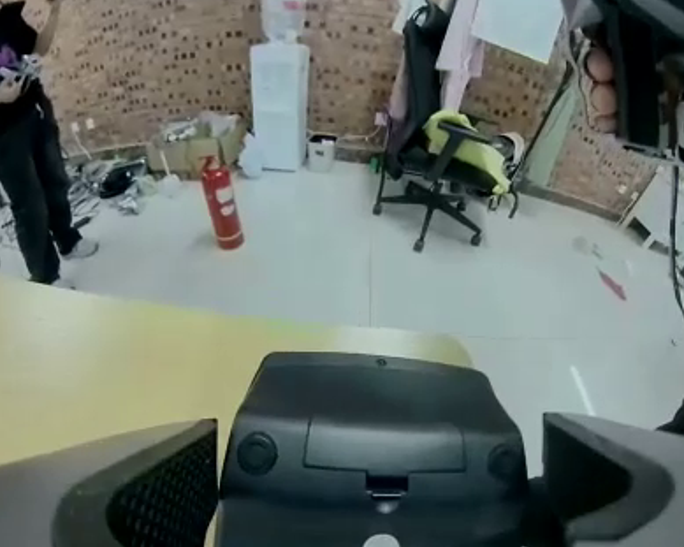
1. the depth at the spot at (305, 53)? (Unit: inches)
59.5 in from the camera.
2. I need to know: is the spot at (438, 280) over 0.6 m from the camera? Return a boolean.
True
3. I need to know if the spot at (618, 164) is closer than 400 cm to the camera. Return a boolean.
True
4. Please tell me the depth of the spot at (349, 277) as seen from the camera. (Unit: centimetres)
I'd say 126.5 cm.
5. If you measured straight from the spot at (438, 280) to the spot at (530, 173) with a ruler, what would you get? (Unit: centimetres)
Estimated: 131.1 cm.
